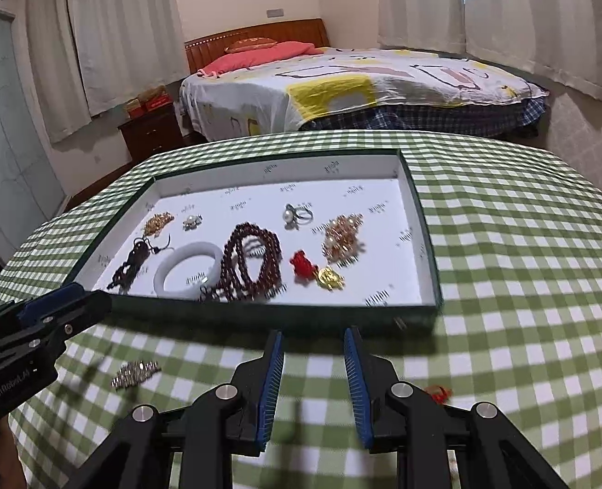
The camera is separated from the red-and-gold charm near <315, 270> by 21 centimetres.
The camera is separated from the surface at <413, 292> by 18 centimetres.
The camera is separated from the white-lined tray near <421, 254> by 18 centimetres.
The camera is separated from the surface at <381, 229> by 24 centimetres.
The camera is separated from the surface at <397, 292> by 19 centimetres.
The camera is separated from the surface at <140, 235> by 31 centimetres.
